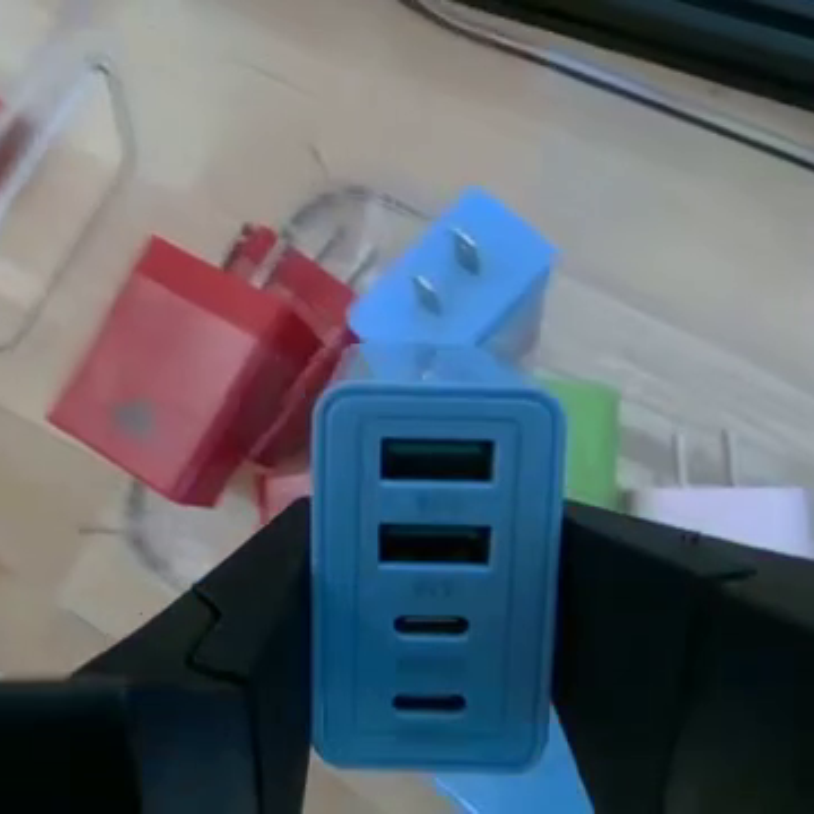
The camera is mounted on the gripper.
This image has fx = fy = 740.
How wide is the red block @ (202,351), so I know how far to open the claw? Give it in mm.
50 mm
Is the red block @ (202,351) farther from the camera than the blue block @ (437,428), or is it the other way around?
The red block
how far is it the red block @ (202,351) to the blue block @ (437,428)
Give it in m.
0.114 m
